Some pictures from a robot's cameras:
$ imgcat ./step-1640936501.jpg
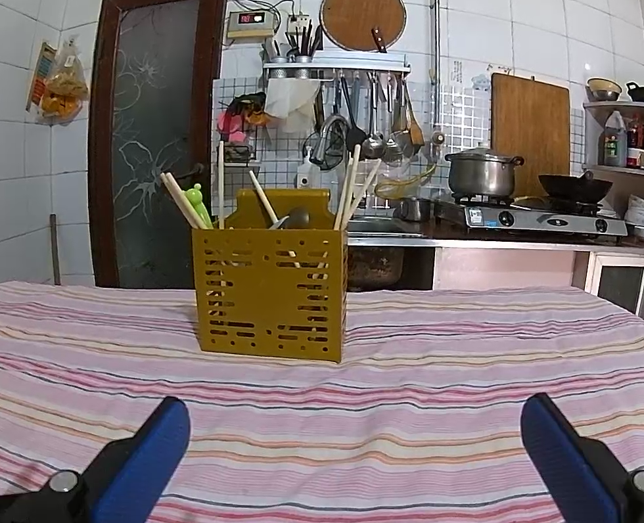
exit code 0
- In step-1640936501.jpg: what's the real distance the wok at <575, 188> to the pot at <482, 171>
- 0.404 metres
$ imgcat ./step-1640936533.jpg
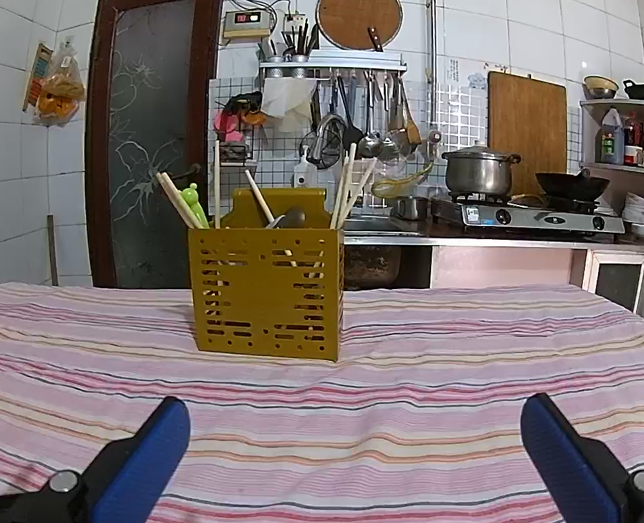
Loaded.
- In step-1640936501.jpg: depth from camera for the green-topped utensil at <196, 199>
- 0.385 metres
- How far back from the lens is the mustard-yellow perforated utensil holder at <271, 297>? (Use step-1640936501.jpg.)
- 0.392 metres
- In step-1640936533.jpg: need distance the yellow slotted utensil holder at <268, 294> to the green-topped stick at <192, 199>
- 0.121 metres
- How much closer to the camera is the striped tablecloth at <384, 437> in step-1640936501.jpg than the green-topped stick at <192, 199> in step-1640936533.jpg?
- 0.123 metres
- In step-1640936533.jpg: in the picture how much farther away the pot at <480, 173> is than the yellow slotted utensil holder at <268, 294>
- 0.890 metres
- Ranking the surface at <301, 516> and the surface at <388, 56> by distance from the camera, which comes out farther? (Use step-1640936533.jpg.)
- The surface at <388, 56>
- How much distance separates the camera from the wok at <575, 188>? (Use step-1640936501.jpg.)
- 1.287 metres
